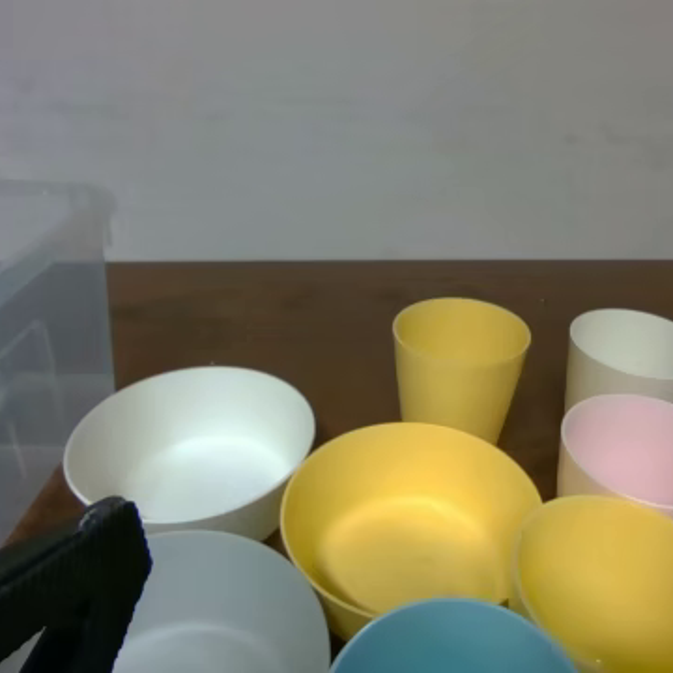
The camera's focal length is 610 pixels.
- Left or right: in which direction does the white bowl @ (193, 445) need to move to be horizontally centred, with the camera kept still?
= right
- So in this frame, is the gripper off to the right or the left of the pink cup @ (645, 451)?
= left
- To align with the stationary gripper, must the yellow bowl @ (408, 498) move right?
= yes
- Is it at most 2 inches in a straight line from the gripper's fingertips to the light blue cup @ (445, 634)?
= no
